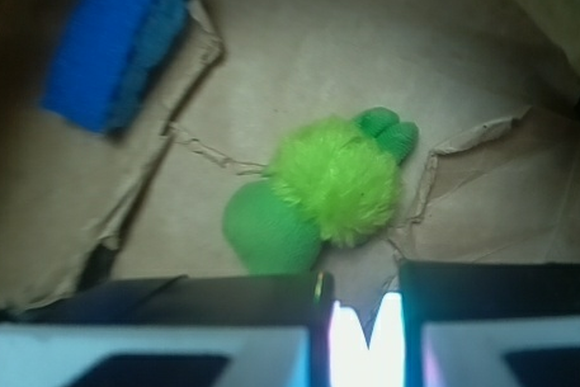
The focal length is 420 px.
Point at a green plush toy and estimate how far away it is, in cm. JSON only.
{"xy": [329, 188], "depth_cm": 13.6}
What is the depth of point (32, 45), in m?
0.177
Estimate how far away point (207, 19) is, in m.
0.159
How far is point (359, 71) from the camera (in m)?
0.170
